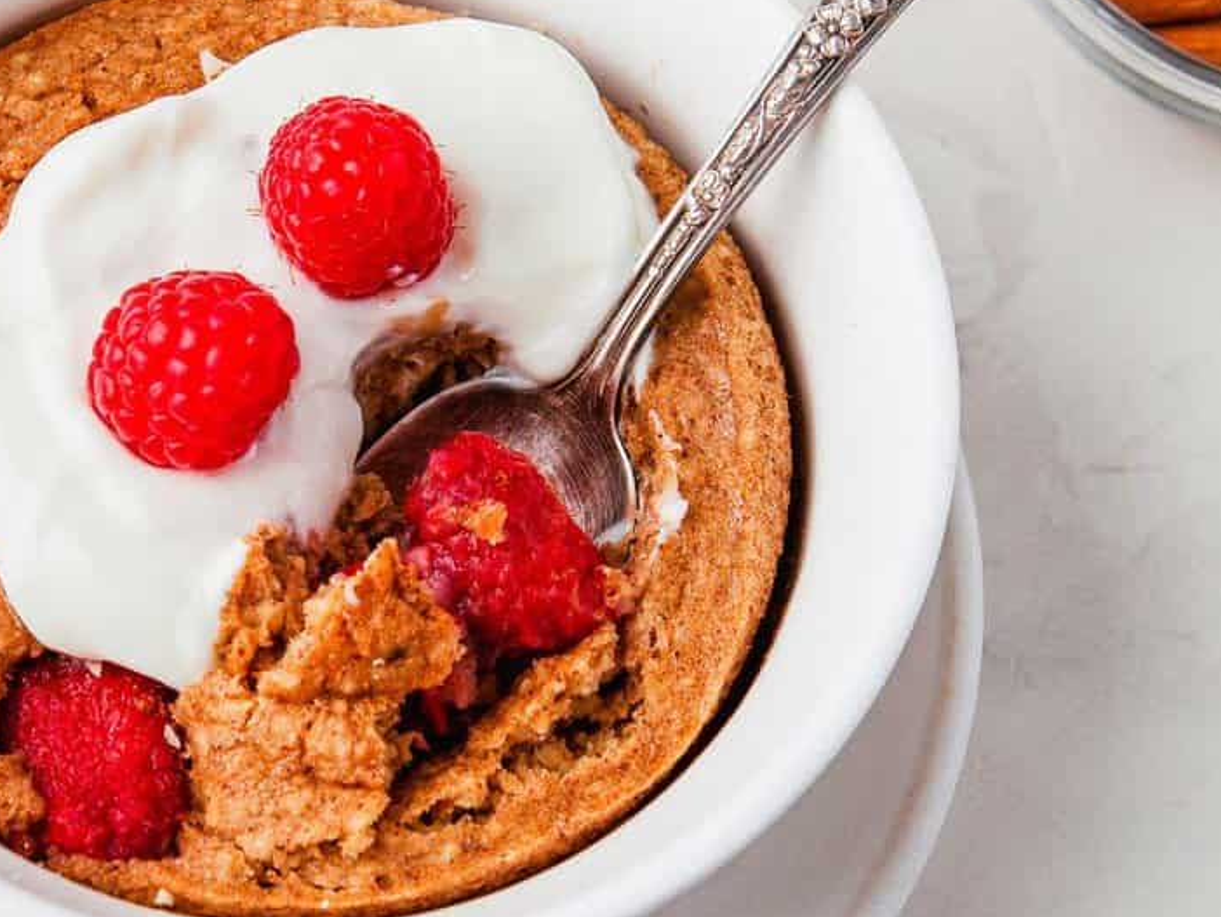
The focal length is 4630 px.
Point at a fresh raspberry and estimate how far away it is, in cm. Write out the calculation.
Pixel: (503, 548)
Edge pixels: (433, 455), (573, 644)
Span in pixels = √((573 - 433)² + (644 - 455)²) = 235 px
Physical span ≈ 2.3 cm
Distance from the camera = focal length × physical span / span in pixels = 4630 × 2.3 / 235 = 45.3 cm
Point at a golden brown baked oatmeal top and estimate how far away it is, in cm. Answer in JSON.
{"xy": [289, 608], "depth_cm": 43.9}
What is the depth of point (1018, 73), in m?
0.531
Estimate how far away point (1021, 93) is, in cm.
53.0
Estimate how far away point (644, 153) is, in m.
0.474
